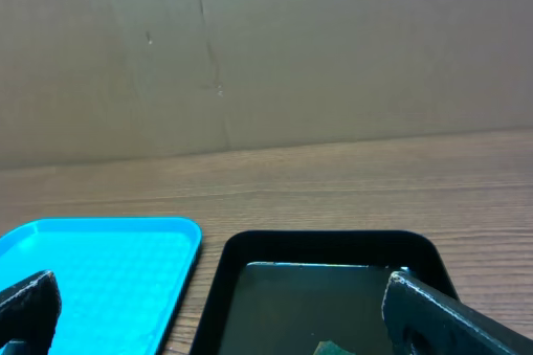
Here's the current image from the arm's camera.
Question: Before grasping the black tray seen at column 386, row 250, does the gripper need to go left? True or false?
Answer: false

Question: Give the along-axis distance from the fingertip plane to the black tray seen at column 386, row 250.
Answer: 18.3 centimetres

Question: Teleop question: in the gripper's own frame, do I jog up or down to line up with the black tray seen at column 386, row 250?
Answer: down

